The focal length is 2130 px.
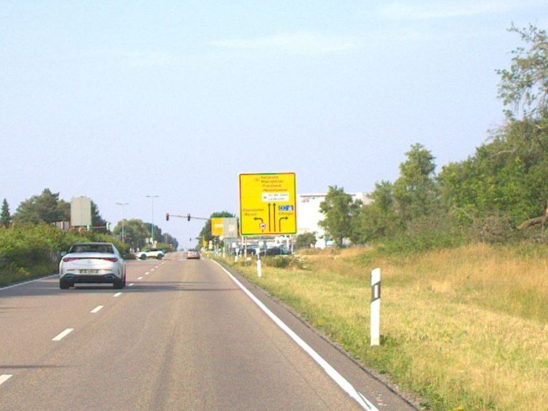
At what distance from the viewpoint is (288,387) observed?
21822mm

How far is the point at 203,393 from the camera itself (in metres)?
20.7

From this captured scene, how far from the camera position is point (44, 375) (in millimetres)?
23576

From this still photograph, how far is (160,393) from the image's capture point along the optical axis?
2070 centimetres

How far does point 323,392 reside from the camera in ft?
69.4

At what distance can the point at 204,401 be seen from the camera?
19.9 metres

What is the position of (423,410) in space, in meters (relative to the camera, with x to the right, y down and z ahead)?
(1.35, 1.84, 19.24)

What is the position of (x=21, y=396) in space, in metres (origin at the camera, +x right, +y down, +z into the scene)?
(-2.41, 1.81, 20.27)

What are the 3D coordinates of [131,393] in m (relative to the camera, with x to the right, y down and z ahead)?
(-1.38, 1.82, 20.66)

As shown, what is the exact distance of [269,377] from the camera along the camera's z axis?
917 inches

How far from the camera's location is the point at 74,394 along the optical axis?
20509mm

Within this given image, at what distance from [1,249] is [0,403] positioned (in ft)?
161

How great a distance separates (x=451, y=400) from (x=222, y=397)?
2.25m

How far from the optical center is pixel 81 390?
21.3 meters
